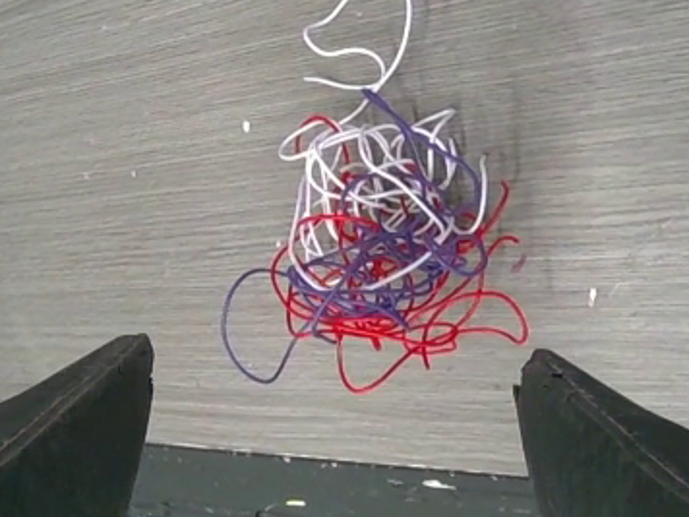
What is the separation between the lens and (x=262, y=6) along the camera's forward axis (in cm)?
36.0

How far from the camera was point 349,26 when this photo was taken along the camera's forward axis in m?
0.346

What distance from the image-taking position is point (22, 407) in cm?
10.5

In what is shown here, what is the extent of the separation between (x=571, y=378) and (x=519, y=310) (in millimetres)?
237

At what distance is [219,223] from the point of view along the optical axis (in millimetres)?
409

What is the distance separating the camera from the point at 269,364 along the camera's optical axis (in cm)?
42.5

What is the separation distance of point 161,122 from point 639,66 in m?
0.238

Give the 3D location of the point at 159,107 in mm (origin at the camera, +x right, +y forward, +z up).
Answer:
(-98, 401, 80)

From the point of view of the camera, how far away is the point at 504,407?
0.373m

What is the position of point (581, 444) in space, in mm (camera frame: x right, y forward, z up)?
(35, 110, -27)

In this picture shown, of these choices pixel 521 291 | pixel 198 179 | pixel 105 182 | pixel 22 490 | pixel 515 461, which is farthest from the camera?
pixel 105 182

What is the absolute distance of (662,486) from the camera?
82mm

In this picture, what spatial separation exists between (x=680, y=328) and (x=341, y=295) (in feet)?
0.487

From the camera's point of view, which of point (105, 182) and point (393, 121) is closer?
point (393, 121)

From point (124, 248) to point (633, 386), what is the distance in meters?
0.285

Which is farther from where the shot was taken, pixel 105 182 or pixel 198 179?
pixel 105 182

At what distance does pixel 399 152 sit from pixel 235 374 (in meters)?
0.171

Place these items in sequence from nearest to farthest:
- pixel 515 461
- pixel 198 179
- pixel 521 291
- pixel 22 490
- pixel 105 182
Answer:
pixel 22 490 → pixel 521 291 → pixel 515 461 → pixel 198 179 → pixel 105 182

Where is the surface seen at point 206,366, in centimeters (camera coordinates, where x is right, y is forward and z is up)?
(-8.1, 44.5, -6.4)

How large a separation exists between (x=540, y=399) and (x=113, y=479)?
0.245 ft

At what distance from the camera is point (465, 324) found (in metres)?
0.368

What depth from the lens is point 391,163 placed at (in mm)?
321

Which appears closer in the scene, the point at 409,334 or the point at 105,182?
the point at 409,334
